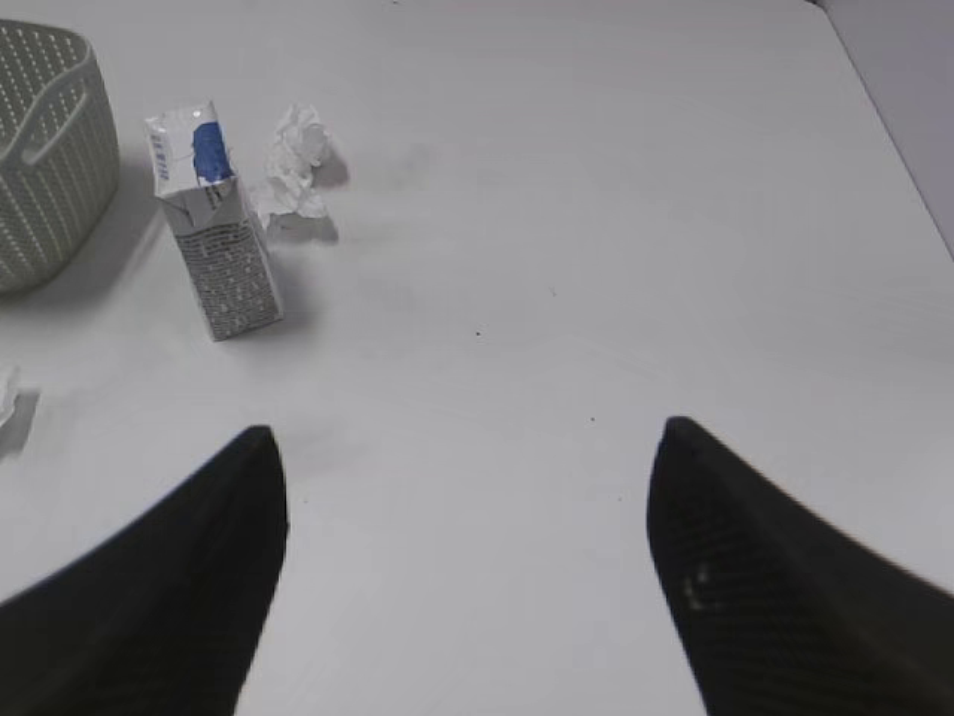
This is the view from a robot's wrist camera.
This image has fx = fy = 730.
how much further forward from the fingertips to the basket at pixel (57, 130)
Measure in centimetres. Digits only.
30.3
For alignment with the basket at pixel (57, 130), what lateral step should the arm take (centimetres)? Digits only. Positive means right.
-21.3
